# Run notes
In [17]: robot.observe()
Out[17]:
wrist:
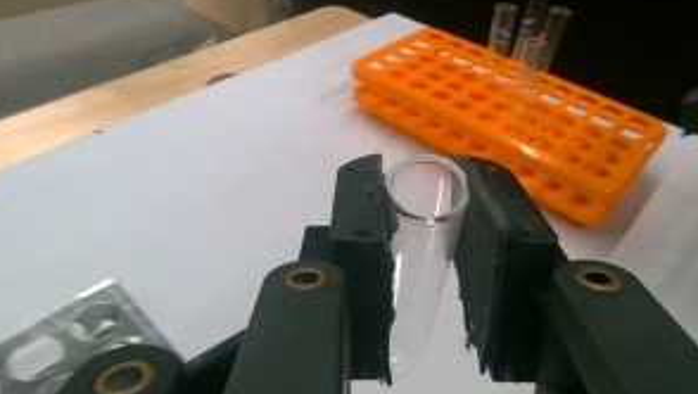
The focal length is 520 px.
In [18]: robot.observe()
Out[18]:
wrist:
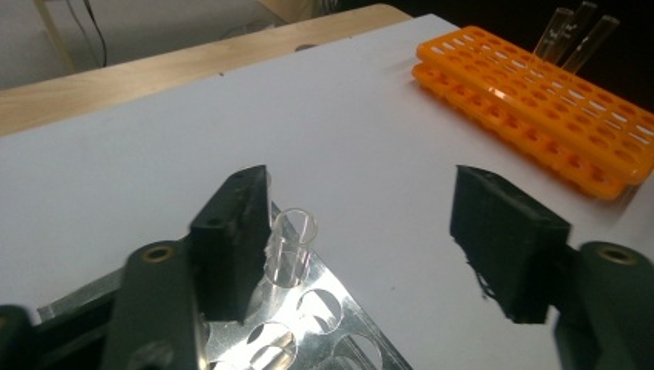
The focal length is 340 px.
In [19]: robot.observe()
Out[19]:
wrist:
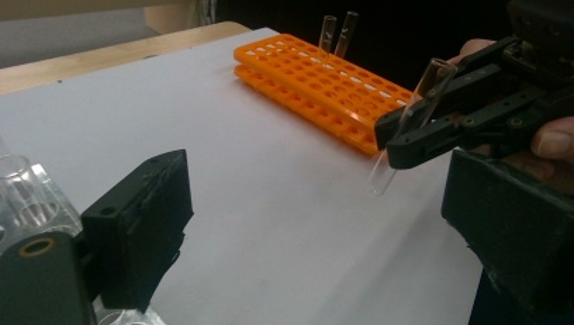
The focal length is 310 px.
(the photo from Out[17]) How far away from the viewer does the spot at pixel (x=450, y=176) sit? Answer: 0.100 m
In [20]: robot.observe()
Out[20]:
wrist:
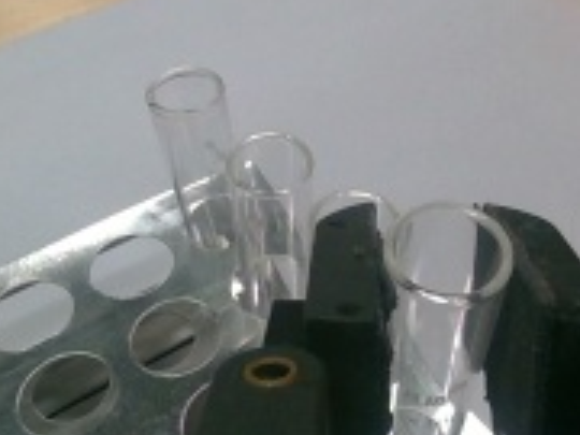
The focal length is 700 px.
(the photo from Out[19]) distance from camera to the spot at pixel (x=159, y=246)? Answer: 0.080 m
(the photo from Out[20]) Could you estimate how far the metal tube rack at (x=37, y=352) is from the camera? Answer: 0.144 m
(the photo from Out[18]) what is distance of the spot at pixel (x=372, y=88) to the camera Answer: 0.386 m
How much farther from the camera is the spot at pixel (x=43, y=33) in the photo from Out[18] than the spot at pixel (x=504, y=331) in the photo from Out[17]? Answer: 1.486 m
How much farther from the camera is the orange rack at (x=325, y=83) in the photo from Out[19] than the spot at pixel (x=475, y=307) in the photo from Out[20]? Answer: 0.316 m
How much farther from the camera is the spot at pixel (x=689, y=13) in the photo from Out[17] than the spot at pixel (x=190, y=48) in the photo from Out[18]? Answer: 0.443 m
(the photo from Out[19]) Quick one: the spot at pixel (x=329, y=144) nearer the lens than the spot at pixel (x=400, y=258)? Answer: no
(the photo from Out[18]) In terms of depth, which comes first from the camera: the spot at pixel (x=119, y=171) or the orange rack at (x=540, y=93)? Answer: the spot at pixel (x=119, y=171)
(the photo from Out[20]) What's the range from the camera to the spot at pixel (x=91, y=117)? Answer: 0.312 m
